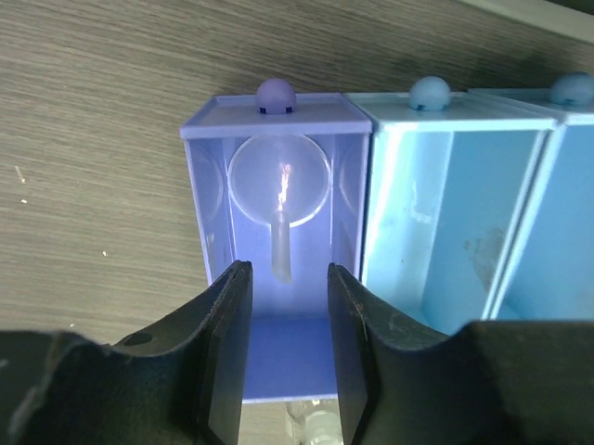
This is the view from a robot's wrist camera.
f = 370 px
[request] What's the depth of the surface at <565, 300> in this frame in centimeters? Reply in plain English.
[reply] The image puts the surface at <565, 300> at a depth of 23.5 cm.
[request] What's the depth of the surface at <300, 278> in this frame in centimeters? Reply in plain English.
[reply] The image puts the surface at <300, 278> at a depth of 26.6 cm.
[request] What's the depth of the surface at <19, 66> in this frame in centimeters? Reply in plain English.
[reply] The image puts the surface at <19, 66> at a depth of 18.8 cm.
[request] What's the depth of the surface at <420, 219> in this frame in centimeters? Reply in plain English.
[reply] The image puts the surface at <420, 219> at a depth of 24.8 cm.
